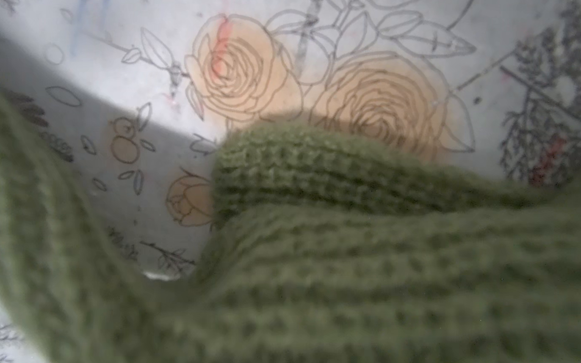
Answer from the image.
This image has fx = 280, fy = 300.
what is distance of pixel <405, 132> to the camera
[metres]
Approximately 0.081 metres.

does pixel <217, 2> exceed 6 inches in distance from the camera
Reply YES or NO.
NO.

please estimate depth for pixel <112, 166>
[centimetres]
Approximately 8.9 centimetres.

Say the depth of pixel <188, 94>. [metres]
Approximately 0.081 metres.

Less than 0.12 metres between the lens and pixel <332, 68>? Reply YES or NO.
YES.

